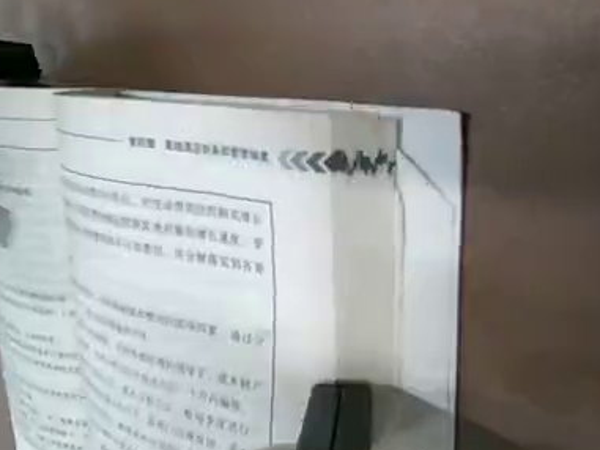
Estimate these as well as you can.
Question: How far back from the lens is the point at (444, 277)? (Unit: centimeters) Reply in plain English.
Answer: It's 13.0 cm away.

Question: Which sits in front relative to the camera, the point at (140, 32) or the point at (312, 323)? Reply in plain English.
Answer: The point at (312, 323) is closer to the camera.

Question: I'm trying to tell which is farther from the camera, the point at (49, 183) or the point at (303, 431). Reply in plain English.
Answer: The point at (49, 183) lies farther out.

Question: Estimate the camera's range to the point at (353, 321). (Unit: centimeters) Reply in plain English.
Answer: Maybe 14.6 cm.

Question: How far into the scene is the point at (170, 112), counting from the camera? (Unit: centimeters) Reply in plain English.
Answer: 16.8 cm from the camera.

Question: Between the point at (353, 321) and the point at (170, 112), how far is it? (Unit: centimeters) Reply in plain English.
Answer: 7.4 cm or so.

